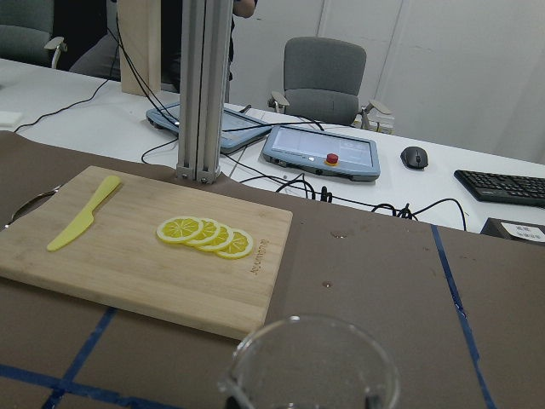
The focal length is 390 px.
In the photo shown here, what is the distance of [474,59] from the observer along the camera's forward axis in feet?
7.407

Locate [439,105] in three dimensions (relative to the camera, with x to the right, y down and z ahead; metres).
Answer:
(1.019, -0.600, 2.414)

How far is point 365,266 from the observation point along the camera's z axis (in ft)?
1.775

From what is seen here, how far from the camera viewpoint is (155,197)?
0.575 meters

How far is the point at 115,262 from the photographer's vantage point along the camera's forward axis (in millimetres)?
452

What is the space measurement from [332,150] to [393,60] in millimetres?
1558

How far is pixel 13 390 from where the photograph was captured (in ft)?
1.085

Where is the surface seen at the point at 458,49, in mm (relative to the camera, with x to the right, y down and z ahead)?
(1057, -876, 2246)

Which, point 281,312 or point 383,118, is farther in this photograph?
point 383,118

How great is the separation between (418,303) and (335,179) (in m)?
0.505

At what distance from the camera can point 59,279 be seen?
41.9cm

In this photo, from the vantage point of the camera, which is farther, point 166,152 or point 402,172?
point 402,172

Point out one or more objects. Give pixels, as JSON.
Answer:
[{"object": "glass cup", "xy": [310, 369]}]

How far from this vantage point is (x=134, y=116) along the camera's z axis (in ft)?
3.660

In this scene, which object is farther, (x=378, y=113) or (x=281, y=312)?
(x=378, y=113)

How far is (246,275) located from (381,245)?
229 millimetres

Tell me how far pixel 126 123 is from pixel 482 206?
0.940 metres

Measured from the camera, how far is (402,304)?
19.26 inches
